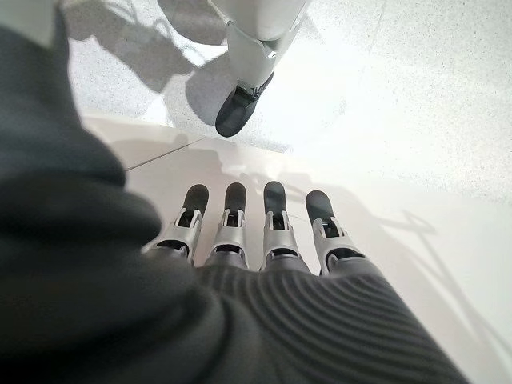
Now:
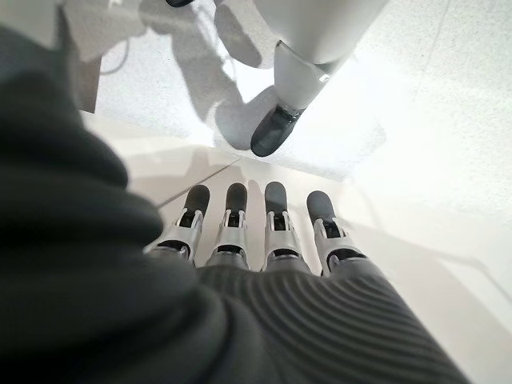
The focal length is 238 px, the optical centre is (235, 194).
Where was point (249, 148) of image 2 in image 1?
[213, 128]
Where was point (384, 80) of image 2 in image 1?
[335, 60]
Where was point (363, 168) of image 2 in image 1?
[319, 143]
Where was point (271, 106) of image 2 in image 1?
[231, 86]
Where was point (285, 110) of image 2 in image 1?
[244, 89]
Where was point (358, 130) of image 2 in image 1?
[314, 108]
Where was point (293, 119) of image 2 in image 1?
[253, 99]
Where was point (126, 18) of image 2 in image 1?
out of view
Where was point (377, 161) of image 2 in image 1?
[331, 136]
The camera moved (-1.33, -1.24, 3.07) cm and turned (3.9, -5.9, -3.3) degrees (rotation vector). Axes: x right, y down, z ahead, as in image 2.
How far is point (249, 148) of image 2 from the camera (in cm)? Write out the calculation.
In image 1: (213, 128)
Lens distortion: small
Corrected for the turn = (213, 128) rotated by (-3.9, 5.9, 3.3) degrees = (241, 145)
Disparity in x = 241 - 249 = -8 px, too small to triangulate
Depth: about 51.3 cm
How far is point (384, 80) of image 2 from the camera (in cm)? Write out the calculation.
In image 1: (335, 60)
Lens distortion: small
Corrected for the turn = (335, 60) rotated by (-3.9, 5.9, 3.3) degrees = (368, 81)
Disparity in x = 368 - 384 = -16 px
Pixels from centre = 368 - 235 = 133 px
Depth = (focal length * move right - pixels from centre * move ahead) / disparity = (238 * (-1.33) - 133 * 3.07) / (-16) = (-316.54 - 408.31) / (-16) = -724.85 / (-16) = 45.3 cm
